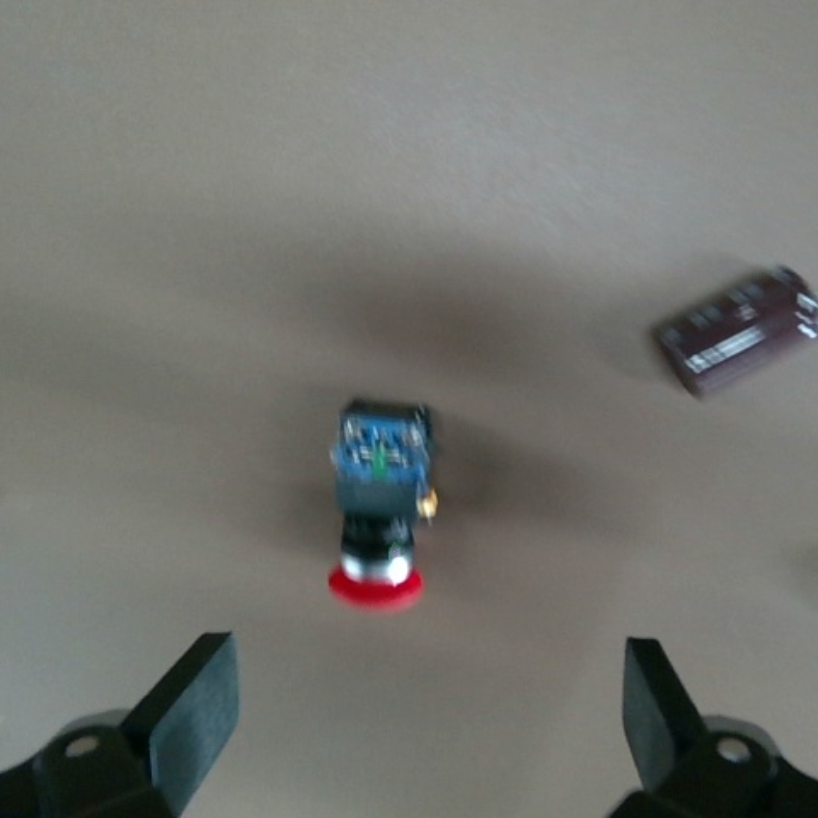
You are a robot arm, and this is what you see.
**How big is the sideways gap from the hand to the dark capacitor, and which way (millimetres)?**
right: 106 mm

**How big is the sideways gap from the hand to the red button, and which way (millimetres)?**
left: 26 mm

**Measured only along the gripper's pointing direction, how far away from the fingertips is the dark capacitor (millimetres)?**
83 mm

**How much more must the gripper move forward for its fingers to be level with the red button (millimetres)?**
92 mm

